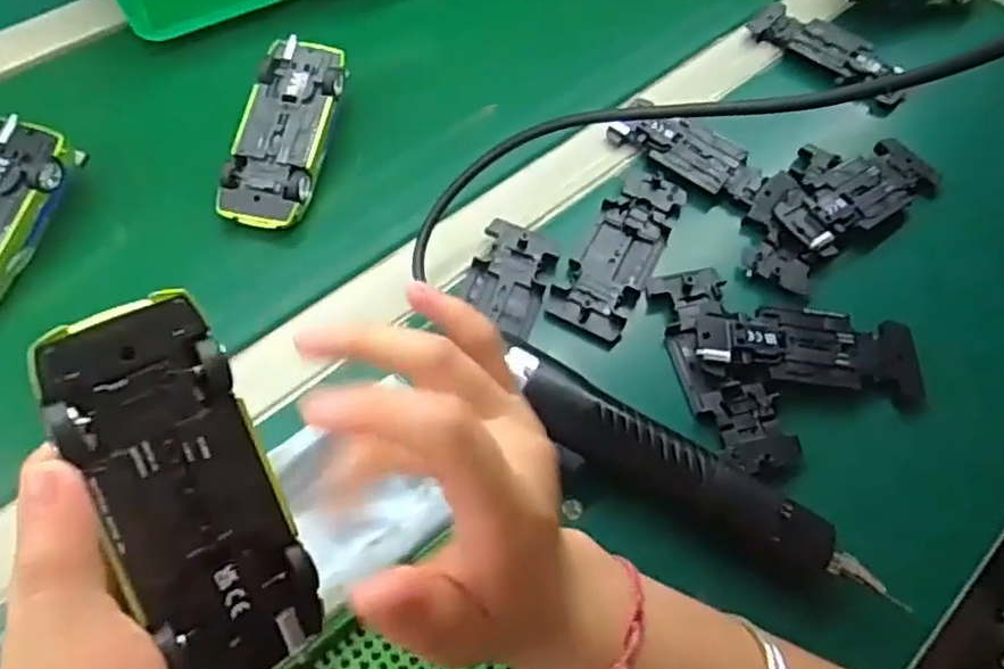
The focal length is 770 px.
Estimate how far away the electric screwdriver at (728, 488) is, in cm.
37.7
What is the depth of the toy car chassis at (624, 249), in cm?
48.5
